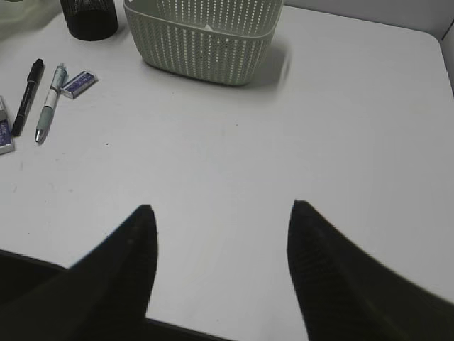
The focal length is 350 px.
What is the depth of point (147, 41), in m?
0.47
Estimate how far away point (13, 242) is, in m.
0.34
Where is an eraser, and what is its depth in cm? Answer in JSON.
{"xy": [79, 84], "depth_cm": 46.8}
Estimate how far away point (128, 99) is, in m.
0.47
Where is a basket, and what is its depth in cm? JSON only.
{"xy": [206, 32], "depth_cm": 42.9}
